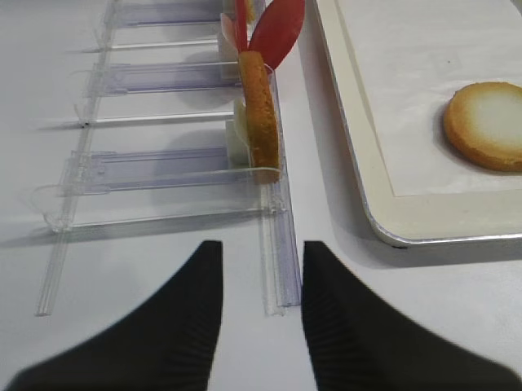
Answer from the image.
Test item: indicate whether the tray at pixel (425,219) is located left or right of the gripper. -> right
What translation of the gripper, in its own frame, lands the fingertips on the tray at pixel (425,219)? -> 5.0 inches right, then 2.9 inches down, then 6.9 inches forward
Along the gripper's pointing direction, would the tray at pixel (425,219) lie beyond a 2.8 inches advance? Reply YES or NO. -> YES
